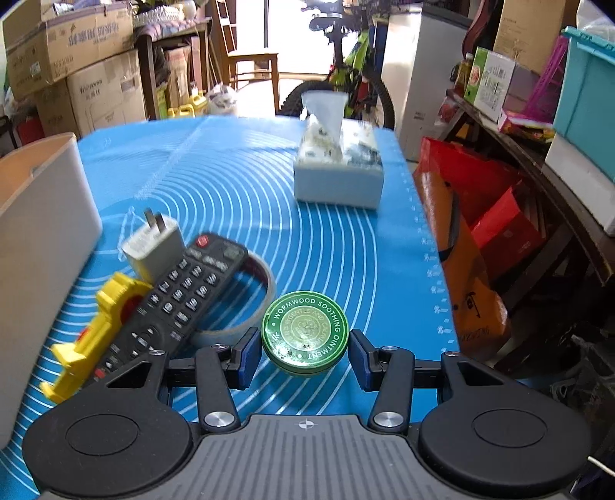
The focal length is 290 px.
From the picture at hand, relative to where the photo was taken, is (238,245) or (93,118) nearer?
(238,245)

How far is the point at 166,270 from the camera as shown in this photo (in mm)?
199

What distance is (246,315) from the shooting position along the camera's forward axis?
206 mm

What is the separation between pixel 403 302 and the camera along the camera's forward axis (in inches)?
8.64

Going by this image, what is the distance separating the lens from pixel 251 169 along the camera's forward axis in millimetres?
341

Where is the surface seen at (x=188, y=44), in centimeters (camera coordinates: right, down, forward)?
(-68.1, -130.0, 116.1)

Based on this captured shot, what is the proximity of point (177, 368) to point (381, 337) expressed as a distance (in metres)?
0.151

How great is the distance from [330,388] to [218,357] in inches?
4.12

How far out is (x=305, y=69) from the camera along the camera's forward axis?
247.1cm

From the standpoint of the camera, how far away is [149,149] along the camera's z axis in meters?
0.388

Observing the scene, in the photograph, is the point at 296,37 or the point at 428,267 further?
the point at 296,37

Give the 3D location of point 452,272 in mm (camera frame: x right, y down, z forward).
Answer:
(279, 4, 498)

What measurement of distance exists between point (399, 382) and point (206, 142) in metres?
0.437

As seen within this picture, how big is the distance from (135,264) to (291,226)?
14.7 centimetres

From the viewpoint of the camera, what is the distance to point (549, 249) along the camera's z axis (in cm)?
42.7

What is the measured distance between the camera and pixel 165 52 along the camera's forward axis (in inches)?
38.57

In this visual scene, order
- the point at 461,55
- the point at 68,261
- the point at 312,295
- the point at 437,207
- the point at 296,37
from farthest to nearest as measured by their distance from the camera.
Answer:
the point at 296,37, the point at 461,55, the point at 437,207, the point at 68,261, the point at 312,295

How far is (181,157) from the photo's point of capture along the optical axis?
367 millimetres

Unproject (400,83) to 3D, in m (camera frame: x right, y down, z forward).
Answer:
(0.471, -0.941, 1.168)

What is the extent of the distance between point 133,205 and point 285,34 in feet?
9.707

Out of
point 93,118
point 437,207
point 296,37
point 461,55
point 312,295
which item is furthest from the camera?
point 296,37

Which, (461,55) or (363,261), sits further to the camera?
(461,55)

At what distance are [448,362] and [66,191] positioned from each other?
0.288 m
